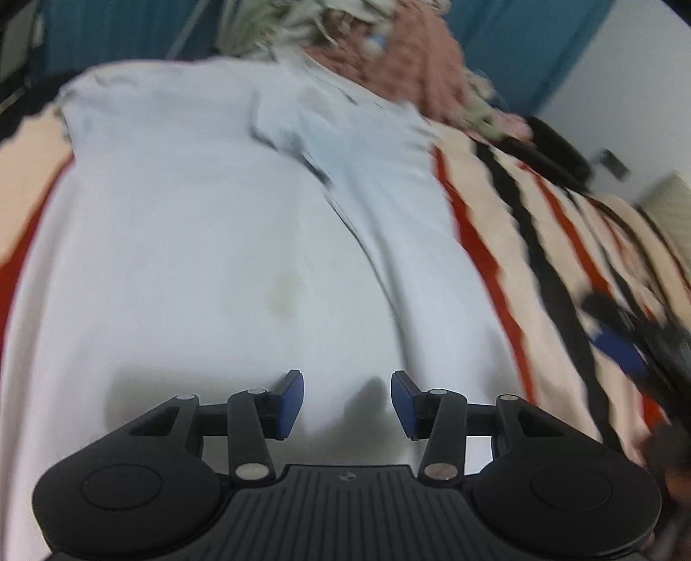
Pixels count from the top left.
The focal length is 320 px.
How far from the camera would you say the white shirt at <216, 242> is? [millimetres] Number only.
195
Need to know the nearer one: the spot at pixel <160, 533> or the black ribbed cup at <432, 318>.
black ribbed cup not found
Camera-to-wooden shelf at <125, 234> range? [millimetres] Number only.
not in view
